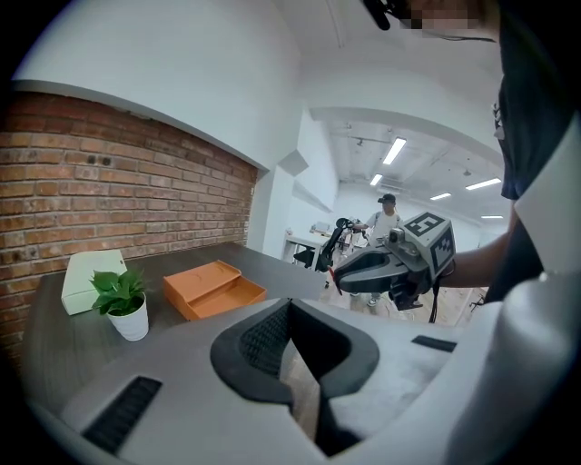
Tell me the distance from the viewpoint to the surface at x=411, y=193. Give it in m. Leave out the unit. 4.24
distance camera the surface at x=179, y=293
Give it in m. Leave out the unit. 0.31
Pick the nearer of the surface at x=398, y=173 and the surface at x=272, y=198. surface at x=272, y=198
Determine the additional camera distance of the surface at x=302, y=214 over the surface at x=221, y=276. Give it in m. Leave out the unit. 2.47
Estimate the camera's range to the surface at x=243, y=163. Give it in m. Leave out the unit. 1.06
Please determine how far apart the surface at x=411, y=193 and the surface at x=221, y=276 are. Give it in m. Leave out the unit. 6.49
The surface at x=302, y=214 to the surface at x=398, y=173, how far, in m? Leave out the unit. 3.89
